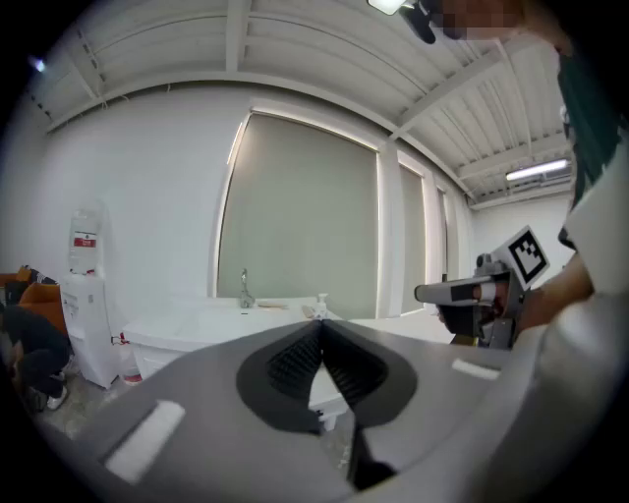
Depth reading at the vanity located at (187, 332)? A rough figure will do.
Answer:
Roughly 0.5 metres.
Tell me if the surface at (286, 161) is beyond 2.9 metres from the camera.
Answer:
No.
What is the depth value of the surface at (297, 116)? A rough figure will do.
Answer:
Roughly 1.2 metres.
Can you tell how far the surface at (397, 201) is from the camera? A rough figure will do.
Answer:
Roughly 1.5 metres.
